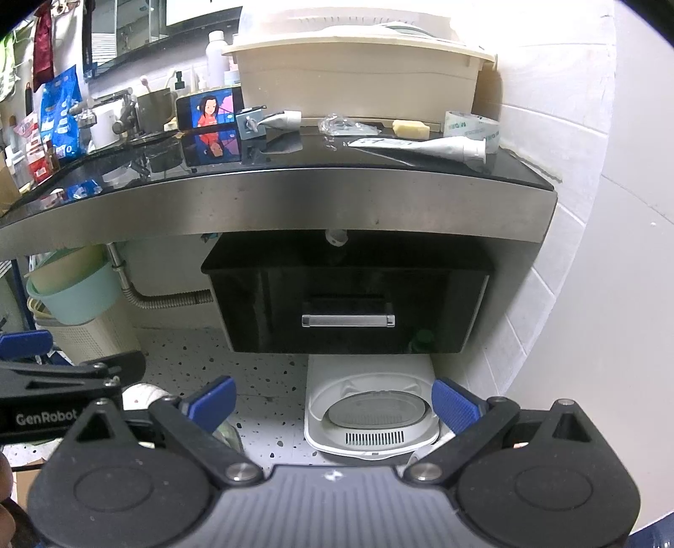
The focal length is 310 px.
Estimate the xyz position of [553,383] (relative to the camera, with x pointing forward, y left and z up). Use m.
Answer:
(0.304, -0.264, -0.091)

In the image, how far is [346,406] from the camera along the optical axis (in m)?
0.66

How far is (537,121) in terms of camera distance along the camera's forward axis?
29.7 centimetres

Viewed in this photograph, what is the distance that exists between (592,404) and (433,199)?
0.28 meters

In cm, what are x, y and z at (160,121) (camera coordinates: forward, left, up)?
(61.7, 45.4, 48.7)

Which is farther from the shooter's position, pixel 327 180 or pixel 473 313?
pixel 473 313

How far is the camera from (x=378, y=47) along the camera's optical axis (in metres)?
0.34

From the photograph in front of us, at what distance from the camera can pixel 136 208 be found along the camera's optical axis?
311 mm

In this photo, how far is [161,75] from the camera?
0.58 meters

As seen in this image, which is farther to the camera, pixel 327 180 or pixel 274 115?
pixel 274 115

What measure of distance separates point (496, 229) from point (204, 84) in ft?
2.47

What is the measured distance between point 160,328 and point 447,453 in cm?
138.4

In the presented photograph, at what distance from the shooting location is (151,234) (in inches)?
13.35

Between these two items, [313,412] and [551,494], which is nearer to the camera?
[551,494]

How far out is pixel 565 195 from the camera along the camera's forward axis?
27.2 centimetres

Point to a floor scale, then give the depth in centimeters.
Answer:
(371, 415), 68.4 centimeters

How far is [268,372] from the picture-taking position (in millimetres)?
1057

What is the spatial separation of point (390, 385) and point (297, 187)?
0.45m
